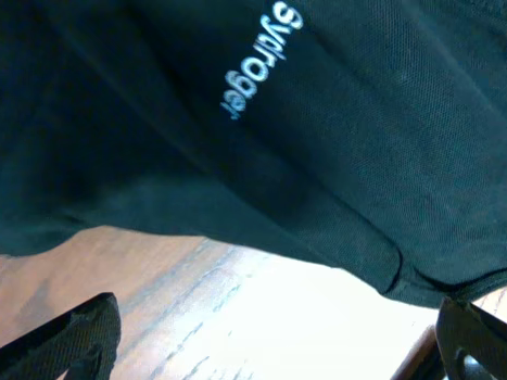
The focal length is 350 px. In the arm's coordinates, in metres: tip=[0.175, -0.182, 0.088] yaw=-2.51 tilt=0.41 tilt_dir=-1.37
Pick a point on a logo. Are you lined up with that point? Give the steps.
Logo: at (242, 80)
Spot straight below the gripper: (244, 248)
Offset right in the picture: about -0.006 m
Offset up in the picture: about 0.077 m
Picture right, in the arm's axes = (cos(yaw), sin(yaw)) = (cos(-2.51), sin(-2.51)) = (-0.807, -0.590)
Picture up, in the arm's axes = (-sin(yaw), cos(yaw)) = (0.590, -0.807)
Move = offset right * picture right + offset up * picture up = -0.006 * (-0.807, -0.590) + 0.077 * (0.590, -0.807) = (0.050, -0.059) m
New position = tip + move = (0.175, -0.182) + (0.050, -0.059) = (0.225, -0.241) m
Length of the move = sqrt(0.050^2 + (-0.059)^2) = 0.077 m
Lined up (within 0.02 m)? 0.077 >= 0.02, so no
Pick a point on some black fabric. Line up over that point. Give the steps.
Black fabric: at (408, 162)
Spot straight below the gripper: (244, 248)
Offset right in the picture: about 0.063 m
Offset up in the picture: about 0.046 m
Picture right, in the arm's axes = (cos(yaw), sin(yaw)) = (cos(-2.51), sin(-2.51)) = (-0.807, -0.590)
Picture up, in the arm's axes = (-sin(yaw), cos(yaw)) = (0.590, -0.807)
Move = offset right * picture right + offset up * picture up = 0.063 * (-0.807, -0.590) + 0.046 * (0.590, -0.807) = (-0.024, -0.074) m
New position = tip + move = (0.175, -0.182) + (-0.024, -0.074) = (0.151, -0.256) m
Length of the move = sqrt((-0.024)^2 + (-0.074)^2) = 0.078 m
Lined up before moving (within 0.02 m)? 0.078 >= 0.02, so no
